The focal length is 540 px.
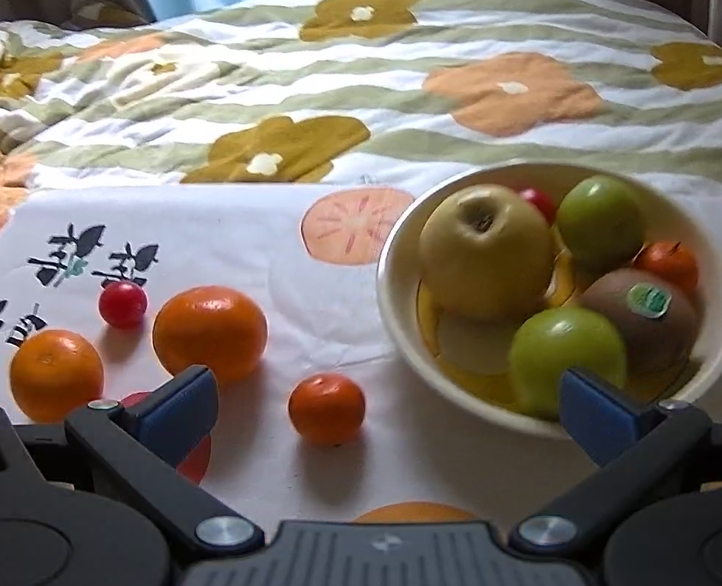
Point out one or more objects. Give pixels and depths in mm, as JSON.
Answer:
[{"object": "sticker", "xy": [643, 309], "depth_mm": 237}, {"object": "cream bowl", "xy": [718, 272], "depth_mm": 260}, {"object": "small mandarin", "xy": [327, 408], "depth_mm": 248}, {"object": "yellow apple", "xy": [484, 251], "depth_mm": 258}, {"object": "printed cloth", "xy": [304, 475], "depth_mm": 253}]

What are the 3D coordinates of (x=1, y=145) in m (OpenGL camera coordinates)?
(-0.759, 0.287, -0.943)

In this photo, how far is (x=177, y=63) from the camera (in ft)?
3.404

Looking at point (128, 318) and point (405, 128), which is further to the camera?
point (405, 128)

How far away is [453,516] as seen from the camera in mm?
226

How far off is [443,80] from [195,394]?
2.745 feet

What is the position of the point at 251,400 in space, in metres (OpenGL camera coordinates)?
(-0.058, -0.058, -0.286)

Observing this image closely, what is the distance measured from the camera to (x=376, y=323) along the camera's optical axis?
0.310 meters

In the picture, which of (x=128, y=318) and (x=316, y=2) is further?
(x=316, y=2)

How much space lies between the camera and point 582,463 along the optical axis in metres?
0.236

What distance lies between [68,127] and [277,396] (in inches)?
37.50

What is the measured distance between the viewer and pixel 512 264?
25.8 centimetres

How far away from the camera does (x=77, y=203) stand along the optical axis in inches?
17.22

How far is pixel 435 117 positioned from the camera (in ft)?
2.544

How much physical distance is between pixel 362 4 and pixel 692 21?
0.872 m

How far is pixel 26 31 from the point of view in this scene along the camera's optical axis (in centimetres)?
122.3

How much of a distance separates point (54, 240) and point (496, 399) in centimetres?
36.3

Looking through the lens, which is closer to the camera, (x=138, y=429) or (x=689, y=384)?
(x=138, y=429)
